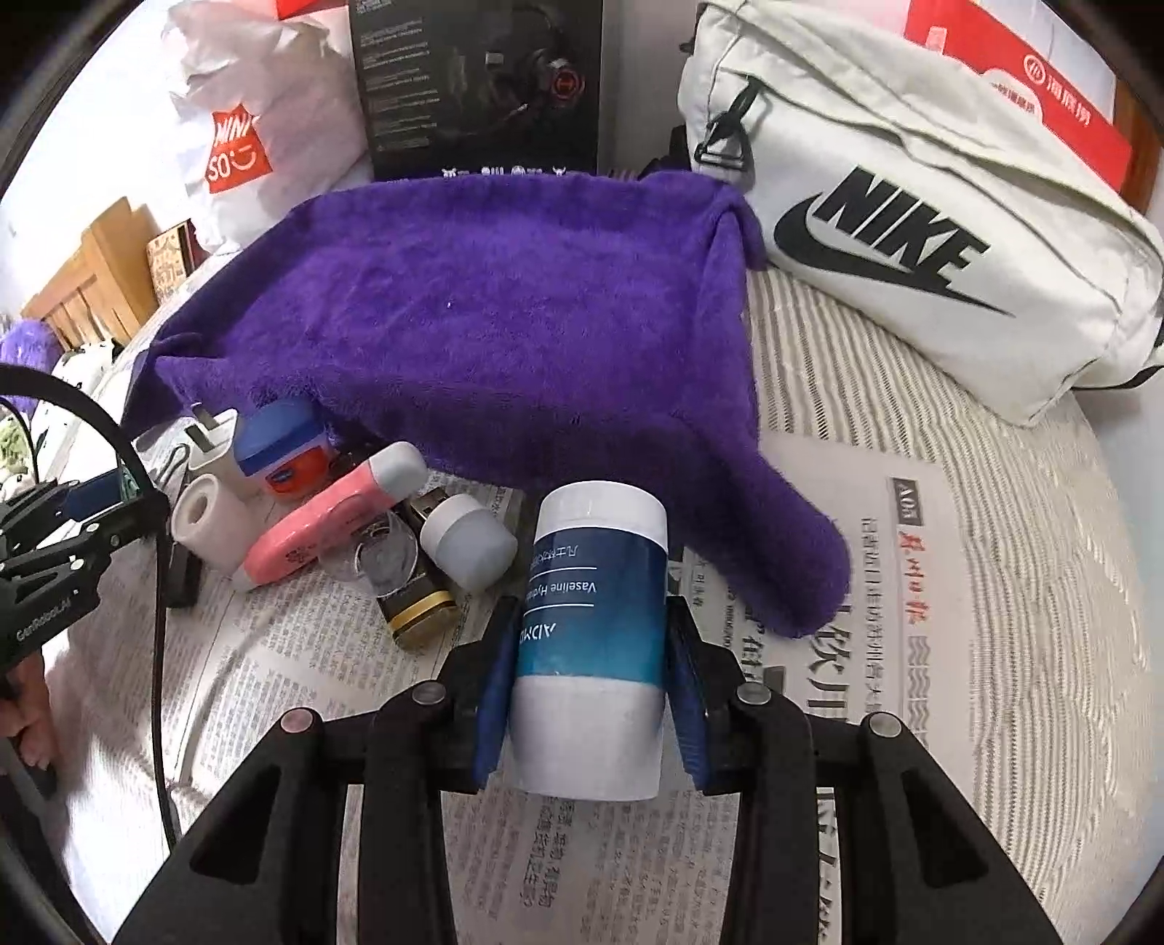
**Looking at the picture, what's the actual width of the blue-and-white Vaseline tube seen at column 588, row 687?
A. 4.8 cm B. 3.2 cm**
B.

